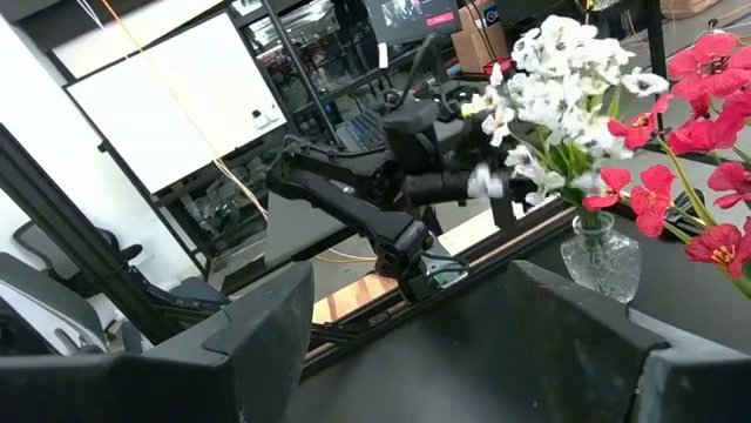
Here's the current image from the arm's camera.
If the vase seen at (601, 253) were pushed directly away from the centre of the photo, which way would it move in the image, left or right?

right

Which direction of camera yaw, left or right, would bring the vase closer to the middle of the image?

right

